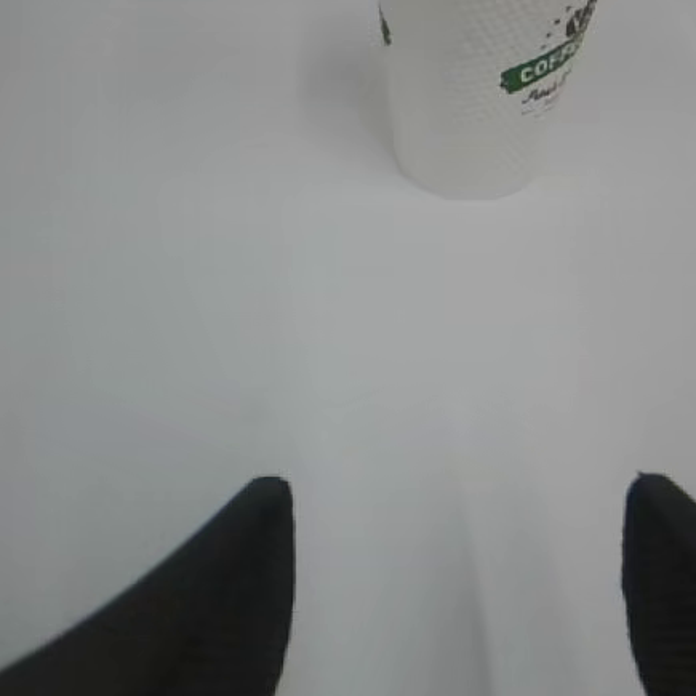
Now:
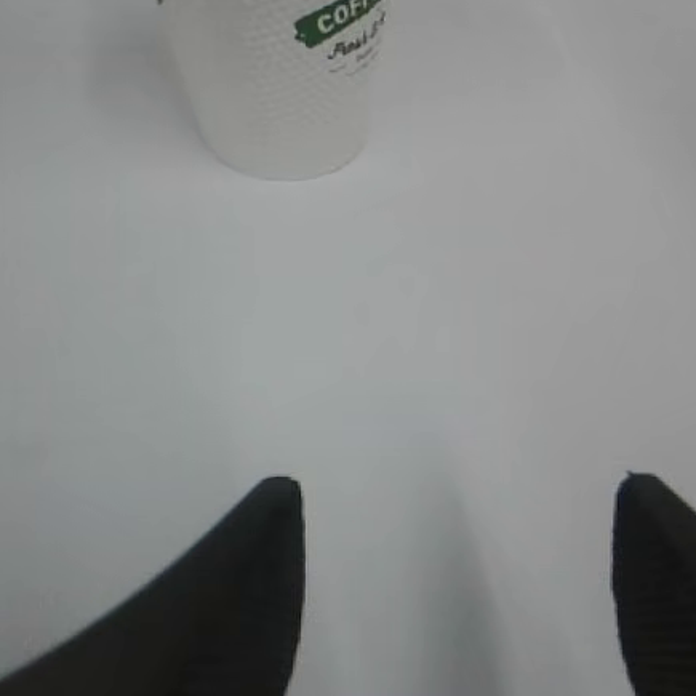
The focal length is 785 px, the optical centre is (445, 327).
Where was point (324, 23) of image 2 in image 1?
[525, 74]
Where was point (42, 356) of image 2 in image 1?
[259, 335]
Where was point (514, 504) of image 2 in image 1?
hidden
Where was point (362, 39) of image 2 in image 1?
[552, 87]
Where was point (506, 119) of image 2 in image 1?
[665, 162]
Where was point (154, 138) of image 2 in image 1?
[353, 154]
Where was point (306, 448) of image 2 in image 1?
[472, 443]
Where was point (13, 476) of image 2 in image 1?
[236, 432]
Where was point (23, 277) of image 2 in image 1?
[244, 266]
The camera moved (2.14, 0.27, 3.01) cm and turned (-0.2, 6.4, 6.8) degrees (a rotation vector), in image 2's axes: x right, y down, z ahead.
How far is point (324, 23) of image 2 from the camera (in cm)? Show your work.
Same point in image 1: (525, 74)
Lens distortion: small
Corrected for the turn = (525, 74) rotated by (0.2, -6.4, -6.8) degrees = (407, 69)
Disparity in x = 407 − 324 = 83 px
Pixels from centre = 407 − 445 = -38 px
Depth = (focal length × move right − pixels from centre × move ahead) ÷ disparity = (785 × 2.14 − (-38) × 3.01) ÷ 83 = (1679.9 − (-114.38)) ÷ 83 = 1794.28 ÷ 83 = 21.6 cm
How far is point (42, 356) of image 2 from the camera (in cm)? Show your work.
Same point in image 1: (259, 335)
Lens distortion: small
Corrected for the turn = (259, 335) rotated by (0.2, -6.4, -6.8) degrees = (166, 361)
Disparity in x = 166 − 42 = 124 px
Pixels from centre = 166 − 445 = -279 px
Depth = (focal length × move right − pixels from centre × move ahead) ÷ disparity = (785 × 2.14 − (-279) × 3.01) ÷ 124 = (1679.9 − (-839.79)) ÷ 124 = 2519.69 ÷ 124 = 20.3 cm
